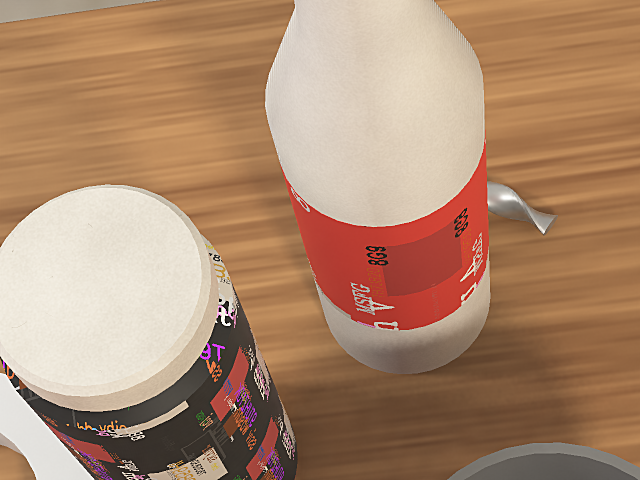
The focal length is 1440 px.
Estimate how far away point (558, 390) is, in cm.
49.4
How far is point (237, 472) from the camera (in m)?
0.426
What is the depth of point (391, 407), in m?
0.499
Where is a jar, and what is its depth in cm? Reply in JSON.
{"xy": [137, 343], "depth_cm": 35.2}
